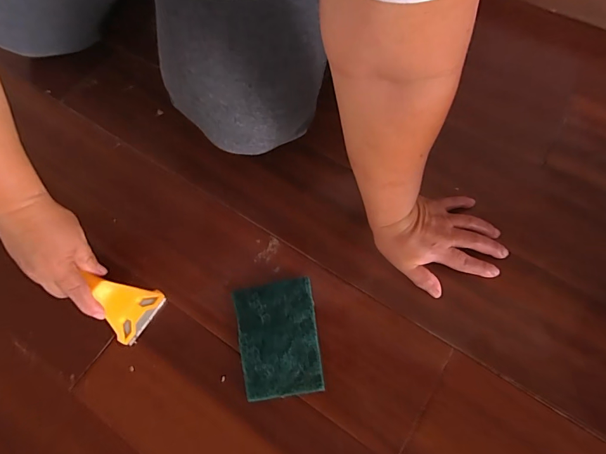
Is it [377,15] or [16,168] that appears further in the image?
[16,168]

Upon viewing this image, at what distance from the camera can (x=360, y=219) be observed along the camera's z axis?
0.45m

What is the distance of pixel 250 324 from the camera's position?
0.40 meters

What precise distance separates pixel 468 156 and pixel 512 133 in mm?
79

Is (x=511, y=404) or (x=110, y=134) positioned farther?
(x=110, y=134)

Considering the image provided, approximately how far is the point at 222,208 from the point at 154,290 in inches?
4.87

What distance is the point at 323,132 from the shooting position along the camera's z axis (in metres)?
0.49

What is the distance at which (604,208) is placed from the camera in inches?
18.09

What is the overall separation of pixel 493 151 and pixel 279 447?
1.373 ft

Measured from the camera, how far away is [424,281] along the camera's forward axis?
1.331ft

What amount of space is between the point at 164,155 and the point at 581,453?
56.3 centimetres

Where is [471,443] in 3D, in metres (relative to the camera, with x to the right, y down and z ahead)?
(0.158, 0.203, 0.359)

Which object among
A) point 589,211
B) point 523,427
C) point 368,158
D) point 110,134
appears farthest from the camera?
point 110,134

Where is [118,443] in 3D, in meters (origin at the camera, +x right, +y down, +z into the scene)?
(-0.178, 0.209, 0.370)

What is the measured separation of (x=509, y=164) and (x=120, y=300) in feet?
1.59

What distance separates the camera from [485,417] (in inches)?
14.46

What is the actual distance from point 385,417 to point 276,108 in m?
0.32

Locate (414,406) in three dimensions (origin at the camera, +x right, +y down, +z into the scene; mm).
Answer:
(108, 174, 371)

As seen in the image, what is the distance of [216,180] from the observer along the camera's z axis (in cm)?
48.9

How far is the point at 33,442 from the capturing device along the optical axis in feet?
1.23

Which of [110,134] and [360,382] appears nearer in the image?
[360,382]

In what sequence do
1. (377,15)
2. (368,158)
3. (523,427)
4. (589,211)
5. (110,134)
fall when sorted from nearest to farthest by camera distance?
(377,15)
(368,158)
(523,427)
(589,211)
(110,134)

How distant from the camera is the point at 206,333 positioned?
411 mm
